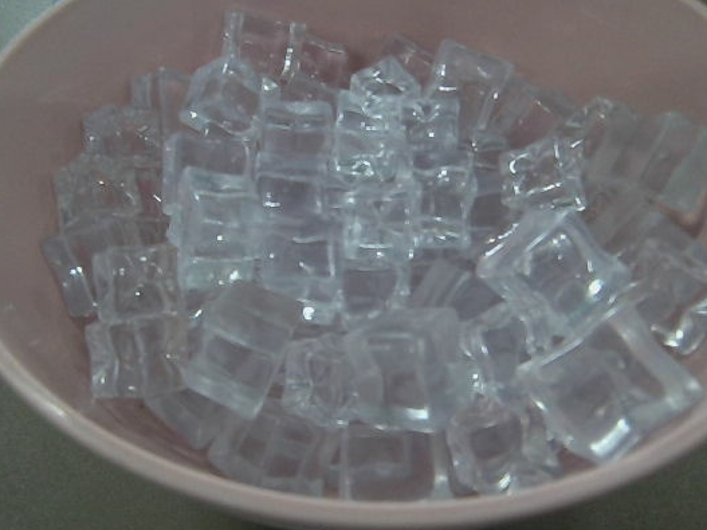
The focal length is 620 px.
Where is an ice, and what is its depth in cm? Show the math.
Location: (250, 322)
Opposite edges: (217, 400), (262, 291)
Span in pixels = √((262 - 217)² + (400 - 291)²) = 118 px
Real span ≈ 2.9 cm
Depth = focal length · real span / span in pixels = 620 · 2.9 / 118 = 15.2 cm
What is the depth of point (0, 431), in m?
0.206
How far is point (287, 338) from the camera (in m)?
0.153
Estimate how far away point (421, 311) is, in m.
0.154
